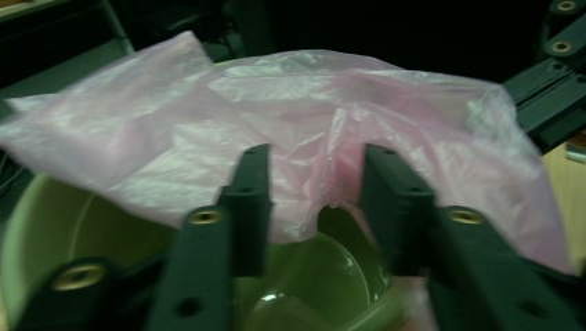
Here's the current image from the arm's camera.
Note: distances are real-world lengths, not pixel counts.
Query: dist the spot at pixel (39, 214) to the spot at pixel (83, 46)? Tell me briefly.
Result: Looks like 196 cm.
Query: Which is nearer to us in this shot, the spot at pixel (348, 229) or the spot at pixel (39, 214)? Answer in a sentence.
Result: The spot at pixel (39, 214) sits closer.
Query: Which is at a greater distance from the camera, the spot at pixel (40, 79) or the spot at pixel (297, 14)? Answer in a sentence.
Result: That would be the spot at pixel (40, 79).
Query: Between the spot at pixel (293, 31) and the spot at pixel (11, 164), which is further from where the shot was taken? Tell me briefly.
Result: Probably the spot at pixel (11, 164).
Query: dist the spot at pixel (297, 14) to the spot at pixel (293, 31)? Tell me briefly.
Result: About 8 cm.
Query: How far is the spot at pixel (40, 79) located from the spot at pixel (348, 229)? Tell me briefly.
Result: Approximately 187 cm.
